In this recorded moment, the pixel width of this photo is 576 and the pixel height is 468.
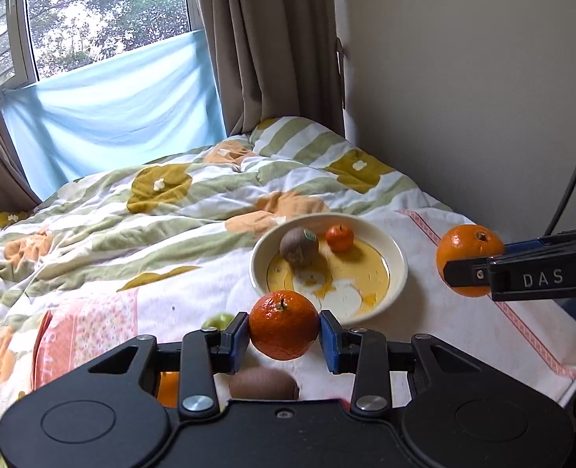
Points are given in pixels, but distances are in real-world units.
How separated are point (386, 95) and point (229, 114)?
0.713m

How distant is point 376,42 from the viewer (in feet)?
3.301

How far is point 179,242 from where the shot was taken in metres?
0.733

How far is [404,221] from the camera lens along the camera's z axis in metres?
0.458

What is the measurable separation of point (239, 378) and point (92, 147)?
1503 millimetres

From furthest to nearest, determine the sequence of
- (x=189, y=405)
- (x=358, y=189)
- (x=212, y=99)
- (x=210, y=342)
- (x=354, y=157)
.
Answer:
(x=212, y=99) → (x=354, y=157) → (x=358, y=189) → (x=210, y=342) → (x=189, y=405)

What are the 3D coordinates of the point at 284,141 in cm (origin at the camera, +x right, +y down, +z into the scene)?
(-1.2, -37.2, 114.6)

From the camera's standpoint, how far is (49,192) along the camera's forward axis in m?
1.220

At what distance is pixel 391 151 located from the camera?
120.3cm

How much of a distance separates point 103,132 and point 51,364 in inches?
52.35

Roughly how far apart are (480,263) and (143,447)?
164 mm

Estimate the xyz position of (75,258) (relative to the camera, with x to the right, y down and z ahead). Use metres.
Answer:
(-0.637, 0.064, 0.711)

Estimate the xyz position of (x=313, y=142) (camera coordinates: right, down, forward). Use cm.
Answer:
(9.9, -35.7, 110.4)

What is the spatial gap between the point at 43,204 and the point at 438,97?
1764 millimetres

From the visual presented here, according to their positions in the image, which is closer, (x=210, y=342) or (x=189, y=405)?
(x=189, y=405)

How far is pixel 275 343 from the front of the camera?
12.5 centimetres

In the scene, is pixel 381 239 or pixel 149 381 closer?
pixel 149 381

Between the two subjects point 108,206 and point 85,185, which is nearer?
point 108,206

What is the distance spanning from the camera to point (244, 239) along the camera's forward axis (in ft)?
2.381

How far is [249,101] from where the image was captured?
1.172 m

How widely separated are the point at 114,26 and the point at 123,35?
229 millimetres

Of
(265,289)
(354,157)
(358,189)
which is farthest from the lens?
(354,157)

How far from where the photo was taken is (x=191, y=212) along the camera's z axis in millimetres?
848
